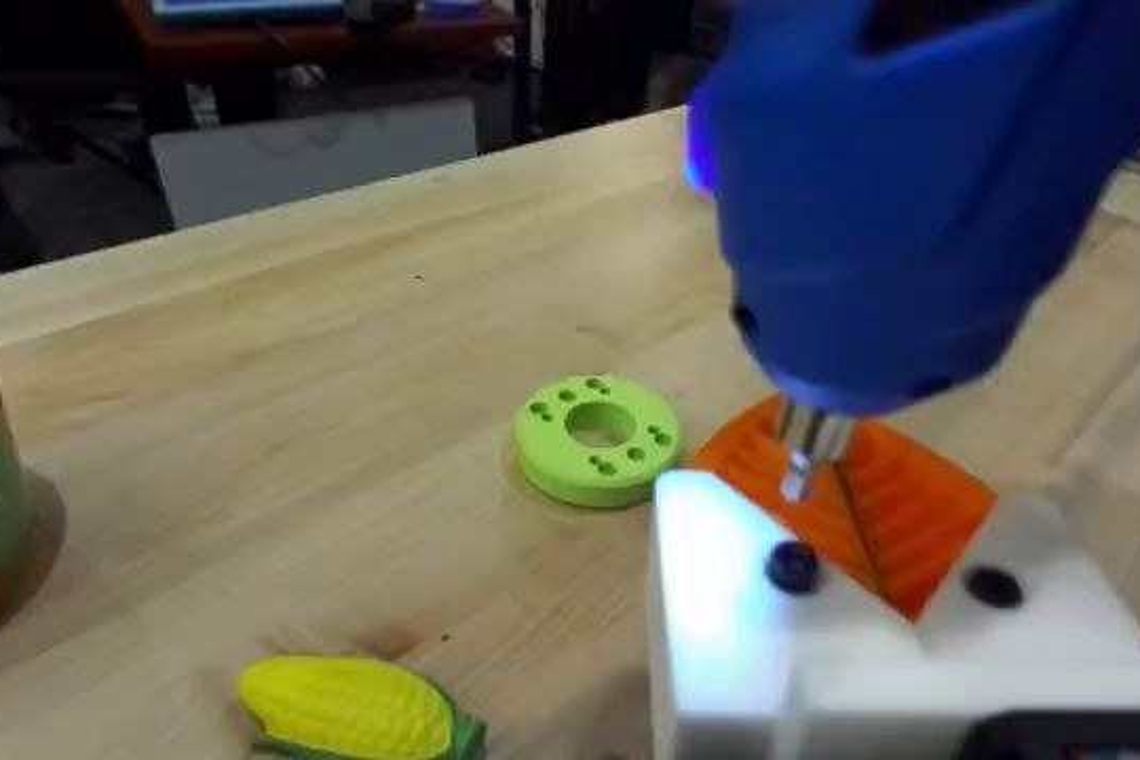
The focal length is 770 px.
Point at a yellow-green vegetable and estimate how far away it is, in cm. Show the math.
Position in the image: (353, 708)
Endpoints: (241, 707), (454, 707)
Apparent size = 454 - 241 = 213 px
Real size: about 7.8 cm
Distance from the camera = focal length * real size / apparent size = 770 * 7.8 / 213 = 28.2 cm
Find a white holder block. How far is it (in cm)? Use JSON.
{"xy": [714, 632], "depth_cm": 10.5}
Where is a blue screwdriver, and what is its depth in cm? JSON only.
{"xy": [923, 191], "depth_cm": 7.0}
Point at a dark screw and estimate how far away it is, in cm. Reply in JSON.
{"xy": [790, 568], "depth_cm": 11.2}
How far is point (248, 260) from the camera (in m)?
0.546
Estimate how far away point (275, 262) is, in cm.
54.6
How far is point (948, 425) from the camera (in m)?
0.469
